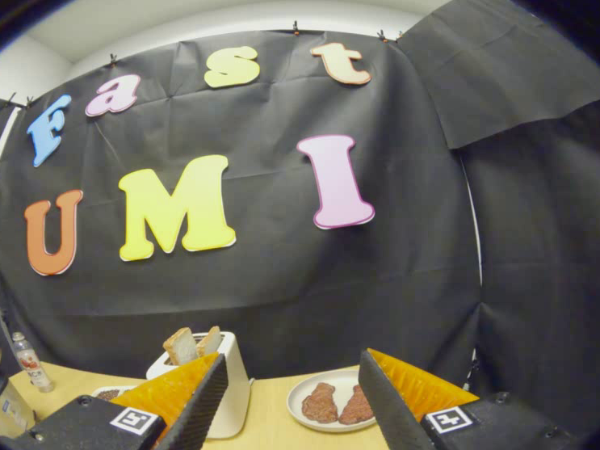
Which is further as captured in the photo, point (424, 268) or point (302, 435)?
point (424, 268)

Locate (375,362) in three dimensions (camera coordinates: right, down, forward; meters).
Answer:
(0.043, 0.082, 0.117)

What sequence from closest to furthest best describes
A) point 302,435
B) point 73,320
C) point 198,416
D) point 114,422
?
point 114,422, point 198,416, point 302,435, point 73,320

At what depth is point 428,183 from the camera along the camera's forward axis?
0.719 meters

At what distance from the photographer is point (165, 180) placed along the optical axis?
2.225 ft

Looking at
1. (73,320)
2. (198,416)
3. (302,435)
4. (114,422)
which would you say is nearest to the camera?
(114,422)

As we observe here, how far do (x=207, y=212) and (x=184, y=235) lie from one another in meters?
0.097

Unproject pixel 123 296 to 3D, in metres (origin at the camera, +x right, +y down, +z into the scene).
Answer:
(-0.503, 0.213, 0.580)

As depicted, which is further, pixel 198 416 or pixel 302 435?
pixel 302 435

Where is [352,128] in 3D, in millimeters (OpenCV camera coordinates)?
(162, -343, 737)

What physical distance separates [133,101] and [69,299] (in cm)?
79.8

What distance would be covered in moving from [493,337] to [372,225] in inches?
23.17

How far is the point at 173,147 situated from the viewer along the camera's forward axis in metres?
0.699

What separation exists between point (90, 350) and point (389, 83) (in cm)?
145.1

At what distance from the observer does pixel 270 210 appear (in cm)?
67.3

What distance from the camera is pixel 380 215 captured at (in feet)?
2.266

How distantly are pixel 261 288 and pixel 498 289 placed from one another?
2.345ft

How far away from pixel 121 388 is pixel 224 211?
602 millimetres

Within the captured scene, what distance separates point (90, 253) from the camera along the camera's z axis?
0.582 metres

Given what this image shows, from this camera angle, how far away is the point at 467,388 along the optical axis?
64.0 centimetres

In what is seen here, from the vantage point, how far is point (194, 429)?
0.064 m

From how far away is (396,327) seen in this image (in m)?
0.638

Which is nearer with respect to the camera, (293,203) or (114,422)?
(114,422)
